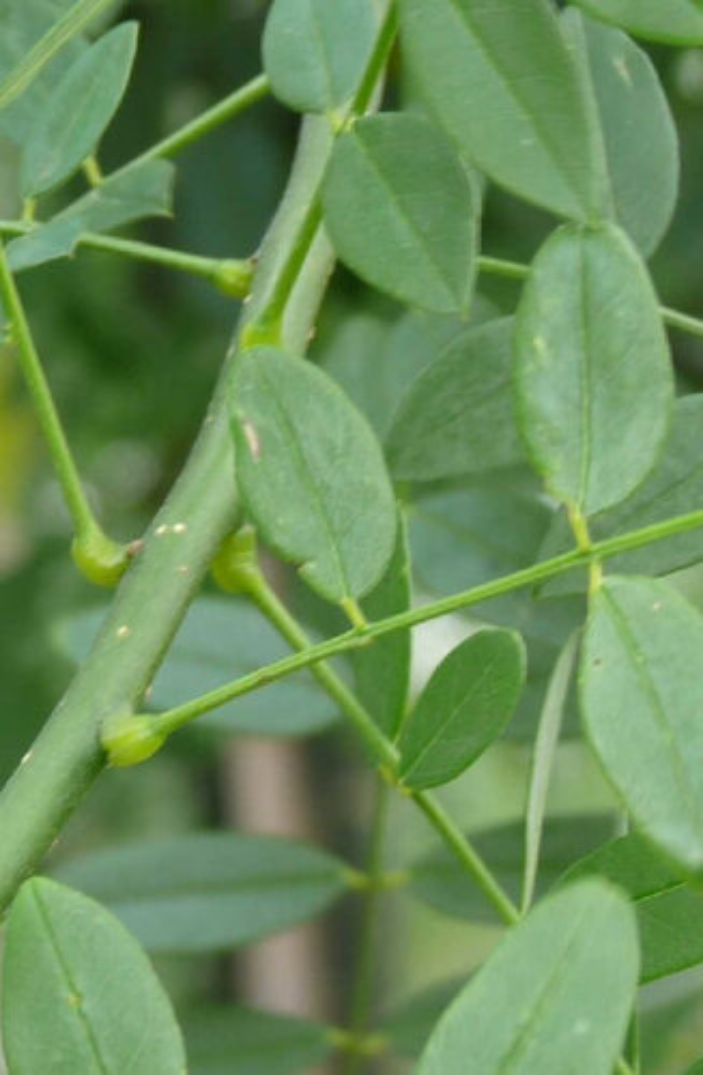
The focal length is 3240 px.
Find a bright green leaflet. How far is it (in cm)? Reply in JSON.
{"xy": [209, 889], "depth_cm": 34.2}
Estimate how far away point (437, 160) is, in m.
0.23
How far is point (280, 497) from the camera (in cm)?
23.1
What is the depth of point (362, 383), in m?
0.33
